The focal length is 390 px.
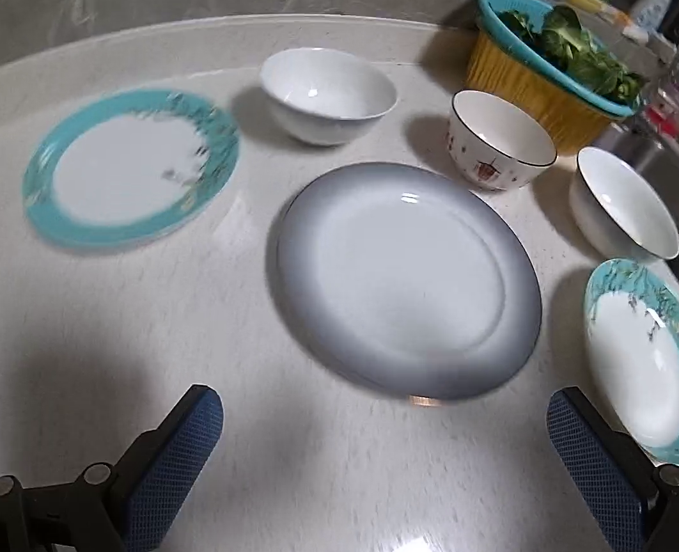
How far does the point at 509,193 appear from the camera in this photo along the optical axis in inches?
15.60

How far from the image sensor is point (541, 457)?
0.778ft

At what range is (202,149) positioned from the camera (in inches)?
13.00

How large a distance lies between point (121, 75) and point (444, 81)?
0.42 meters

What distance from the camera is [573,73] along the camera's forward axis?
398 mm

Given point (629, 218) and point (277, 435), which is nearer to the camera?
point (277, 435)

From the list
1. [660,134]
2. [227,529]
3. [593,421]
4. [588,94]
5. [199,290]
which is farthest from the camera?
[660,134]

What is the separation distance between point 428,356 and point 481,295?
0.254 feet

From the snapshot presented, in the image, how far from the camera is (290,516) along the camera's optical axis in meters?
0.19

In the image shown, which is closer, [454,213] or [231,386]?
[231,386]

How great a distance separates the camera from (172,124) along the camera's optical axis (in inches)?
13.42

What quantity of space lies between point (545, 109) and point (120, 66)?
50.2cm

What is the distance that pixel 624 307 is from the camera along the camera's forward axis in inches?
13.51

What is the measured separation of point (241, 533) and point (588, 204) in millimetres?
434

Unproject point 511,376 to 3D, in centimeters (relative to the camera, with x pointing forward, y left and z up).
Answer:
(26.8, -12.6, -7.5)

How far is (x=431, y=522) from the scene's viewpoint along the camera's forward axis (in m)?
0.20

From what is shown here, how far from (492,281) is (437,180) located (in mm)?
117

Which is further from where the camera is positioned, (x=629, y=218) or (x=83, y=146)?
(x=629, y=218)

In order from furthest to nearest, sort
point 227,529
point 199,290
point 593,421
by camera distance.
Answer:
point 199,290 > point 227,529 > point 593,421

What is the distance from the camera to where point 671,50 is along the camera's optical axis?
0.73 m

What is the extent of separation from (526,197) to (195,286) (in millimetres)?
347

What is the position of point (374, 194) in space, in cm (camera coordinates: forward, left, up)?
(34.0, -3.0, 7.1)

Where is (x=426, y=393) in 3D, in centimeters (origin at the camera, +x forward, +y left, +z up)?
(24.6, -5.6, -7.7)
